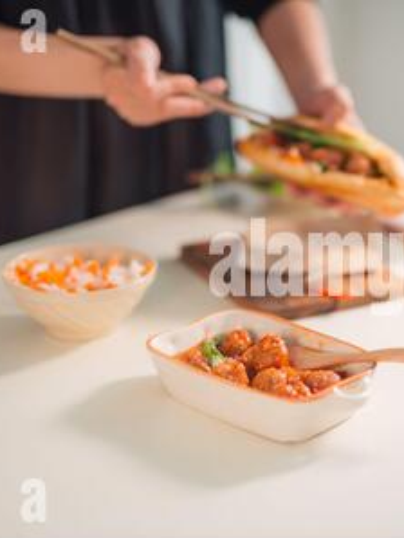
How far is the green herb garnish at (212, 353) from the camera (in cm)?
101.1
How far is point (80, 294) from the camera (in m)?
1.138
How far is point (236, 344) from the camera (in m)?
1.043
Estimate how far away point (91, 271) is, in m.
1.190
